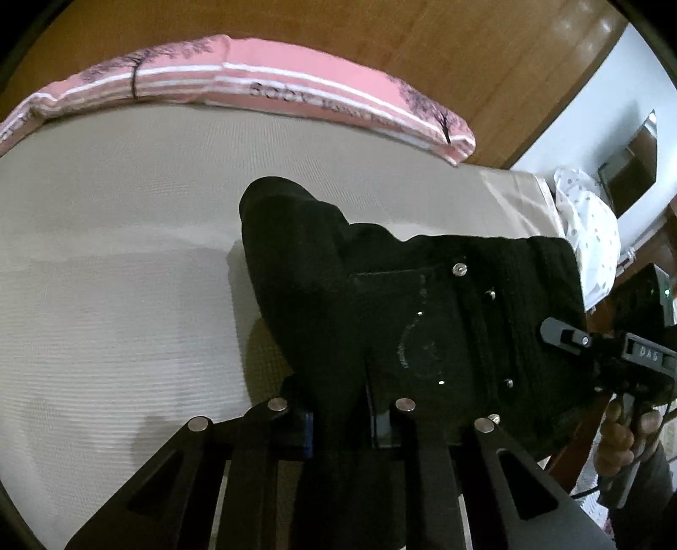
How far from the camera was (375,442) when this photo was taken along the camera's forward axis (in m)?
0.066

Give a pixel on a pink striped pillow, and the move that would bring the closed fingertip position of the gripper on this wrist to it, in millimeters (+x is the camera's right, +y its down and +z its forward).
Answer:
[262,89], offset (-111, -319, 155)

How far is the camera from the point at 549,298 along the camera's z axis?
0.150 m

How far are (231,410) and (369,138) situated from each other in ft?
1.449

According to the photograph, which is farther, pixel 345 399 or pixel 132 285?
pixel 132 285

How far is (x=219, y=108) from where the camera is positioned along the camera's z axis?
0.294m

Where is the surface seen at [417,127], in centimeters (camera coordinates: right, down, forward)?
(14.8, -30.1, 41.3)

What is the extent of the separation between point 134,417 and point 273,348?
4.28 inches

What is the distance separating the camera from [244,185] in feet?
0.763

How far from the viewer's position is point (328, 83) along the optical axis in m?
0.316

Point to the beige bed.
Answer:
(106,254)

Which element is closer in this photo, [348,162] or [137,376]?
[137,376]

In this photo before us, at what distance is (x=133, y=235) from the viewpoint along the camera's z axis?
16.0 centimetres

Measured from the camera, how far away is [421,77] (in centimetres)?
44.6

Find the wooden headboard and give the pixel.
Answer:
(423, 50)

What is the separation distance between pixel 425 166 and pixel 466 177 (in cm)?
14.7

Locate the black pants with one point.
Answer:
(381, 296)

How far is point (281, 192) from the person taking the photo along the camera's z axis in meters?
0.139

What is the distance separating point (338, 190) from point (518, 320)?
0.229 m

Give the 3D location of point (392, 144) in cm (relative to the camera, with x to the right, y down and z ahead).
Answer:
(9.6, -26.0, 42.5)

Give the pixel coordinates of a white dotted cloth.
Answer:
(588, 224)

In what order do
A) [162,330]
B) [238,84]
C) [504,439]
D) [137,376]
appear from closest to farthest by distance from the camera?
1. [504,439]
2. [137,376]
3. [162,330]
4. [238,84]
